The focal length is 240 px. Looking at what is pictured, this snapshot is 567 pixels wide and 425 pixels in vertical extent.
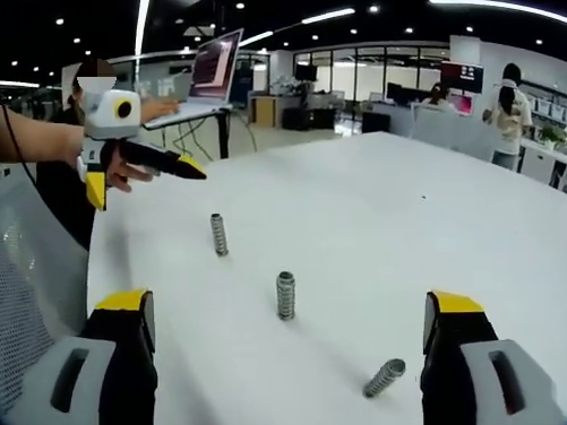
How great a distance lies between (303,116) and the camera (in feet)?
16.412

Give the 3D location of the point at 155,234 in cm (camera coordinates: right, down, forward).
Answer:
(-20.0, 3.8, 33.9)

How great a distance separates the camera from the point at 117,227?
1.145 ft

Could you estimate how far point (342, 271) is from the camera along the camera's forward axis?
10.82 inches

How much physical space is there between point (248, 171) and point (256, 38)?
6.071m

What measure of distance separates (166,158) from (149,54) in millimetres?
6020

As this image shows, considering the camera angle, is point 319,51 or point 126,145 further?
point 319,51

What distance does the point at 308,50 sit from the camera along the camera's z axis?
17.058 feet

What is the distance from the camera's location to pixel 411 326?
19.4cm

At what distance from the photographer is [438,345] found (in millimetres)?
66

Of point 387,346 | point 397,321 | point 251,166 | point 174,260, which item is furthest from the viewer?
point 251,166

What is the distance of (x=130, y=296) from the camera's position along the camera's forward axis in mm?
90

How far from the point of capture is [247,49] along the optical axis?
513.0 centimetres

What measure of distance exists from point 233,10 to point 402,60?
408.2 centimetres

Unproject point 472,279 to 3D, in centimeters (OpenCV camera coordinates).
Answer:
(24.3, 9.4, 23.1)

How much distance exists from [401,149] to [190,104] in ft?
2.657

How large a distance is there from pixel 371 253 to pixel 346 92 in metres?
6.158

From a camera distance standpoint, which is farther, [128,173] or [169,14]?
[169,14]

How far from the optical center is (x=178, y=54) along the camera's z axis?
443.7 cm

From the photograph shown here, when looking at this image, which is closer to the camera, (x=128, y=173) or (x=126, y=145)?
(x=126, y=145)

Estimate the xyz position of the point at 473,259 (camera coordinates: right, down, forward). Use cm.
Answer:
(27.4, 7.5, 26.3)

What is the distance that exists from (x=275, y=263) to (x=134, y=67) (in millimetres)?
6140

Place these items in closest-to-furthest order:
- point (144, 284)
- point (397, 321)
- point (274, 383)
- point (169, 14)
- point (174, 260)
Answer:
point (274, 383) < point (397, 321) < point (144, 284) < point (174, 260) < point (169, 14)
